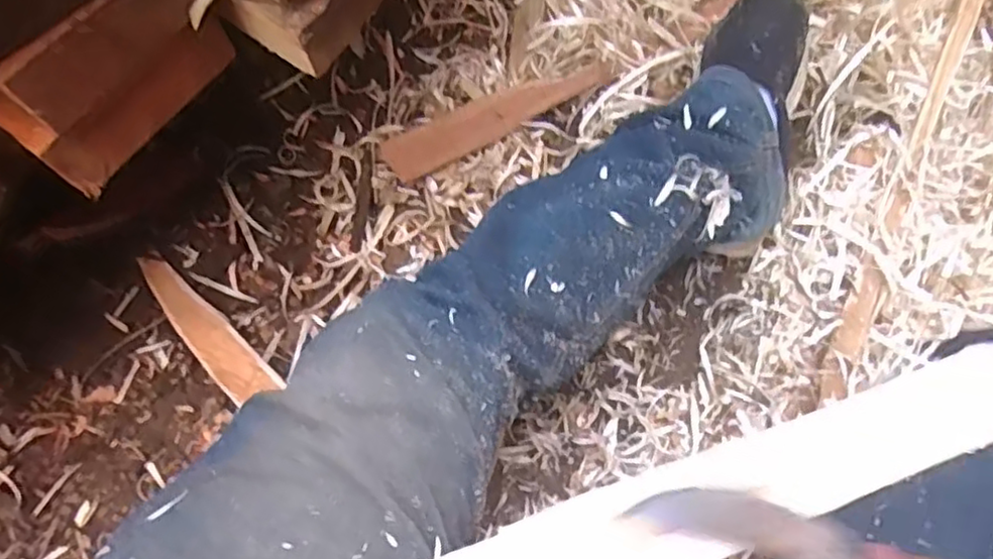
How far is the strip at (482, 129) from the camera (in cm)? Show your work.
Endpoints: (387, 166), (610, 65)
Physical size ≈ 23.3 cm
Size in the image = √((610 - 387)² + (166 - 65)²) = 245 px
Focal length ≈ 700 px
Depth = focal length · physical size / size in the image = 700 · 23.3 / 245 = 66.6 cm
